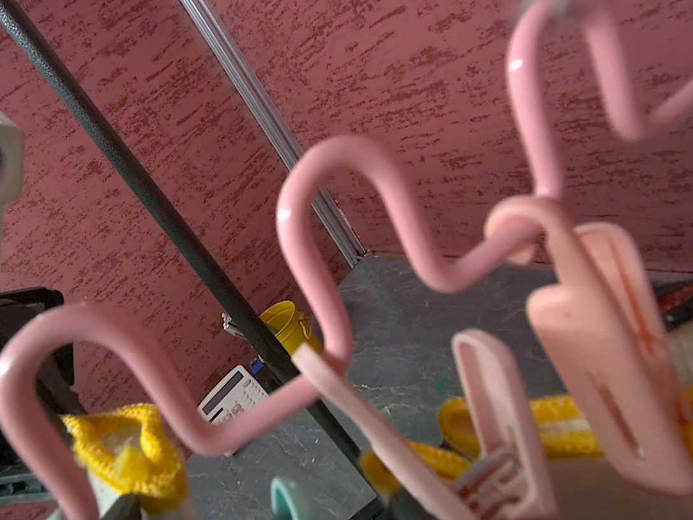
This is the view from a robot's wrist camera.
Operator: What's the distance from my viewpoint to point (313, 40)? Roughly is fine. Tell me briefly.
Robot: About 674mm.
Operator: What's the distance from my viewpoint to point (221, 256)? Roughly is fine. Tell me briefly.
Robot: About 839mm.
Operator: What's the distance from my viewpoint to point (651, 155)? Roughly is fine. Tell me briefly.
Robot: About 509mm.
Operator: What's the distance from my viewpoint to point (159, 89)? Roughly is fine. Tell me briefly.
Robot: About 744mm.
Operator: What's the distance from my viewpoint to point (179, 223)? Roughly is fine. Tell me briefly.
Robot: About 313mm.
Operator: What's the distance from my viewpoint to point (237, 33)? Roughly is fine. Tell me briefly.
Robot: About 774mm.
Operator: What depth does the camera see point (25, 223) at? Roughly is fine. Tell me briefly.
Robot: Roughly 620mm from the viewpoint.
